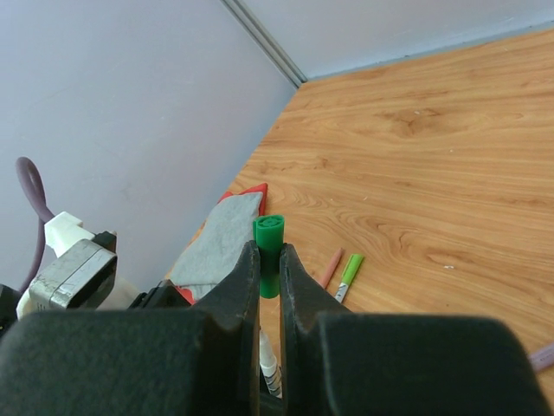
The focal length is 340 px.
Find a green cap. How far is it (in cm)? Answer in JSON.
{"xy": [269, 236], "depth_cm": 13.2}
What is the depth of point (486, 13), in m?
0.492
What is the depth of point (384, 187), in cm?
47.0
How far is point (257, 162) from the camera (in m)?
0.795
